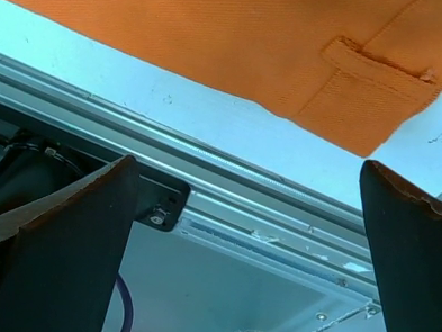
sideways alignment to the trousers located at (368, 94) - 51 mm right
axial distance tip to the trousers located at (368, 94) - 51 mm
